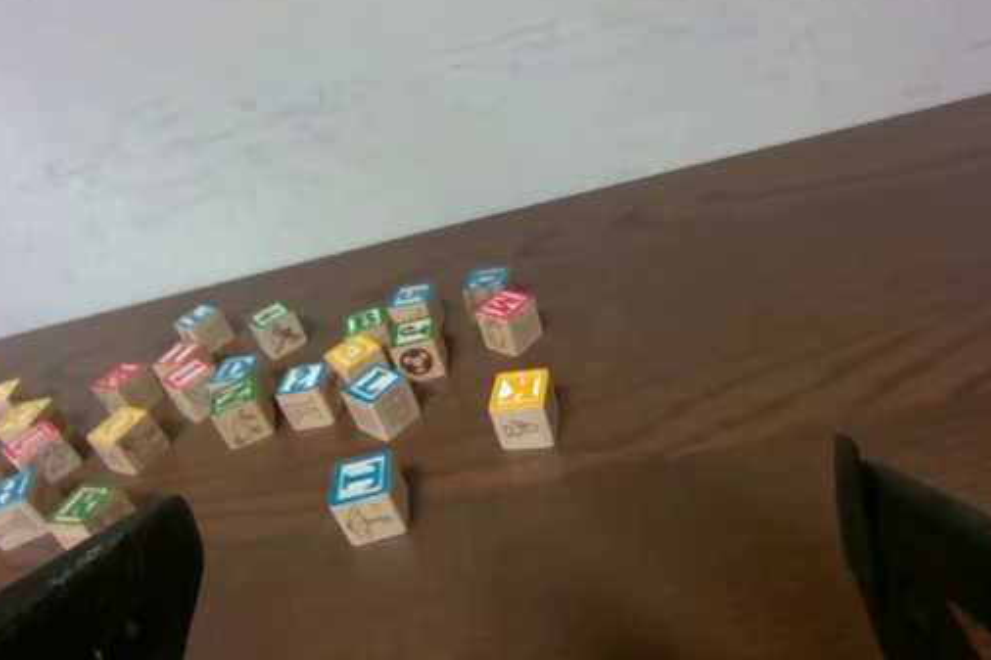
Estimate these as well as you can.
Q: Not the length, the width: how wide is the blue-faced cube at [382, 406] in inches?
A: approx. 1.5 inches
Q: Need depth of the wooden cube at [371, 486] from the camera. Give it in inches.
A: approx. 12.1 inches
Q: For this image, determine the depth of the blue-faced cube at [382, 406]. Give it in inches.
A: approx. 14.5 inches
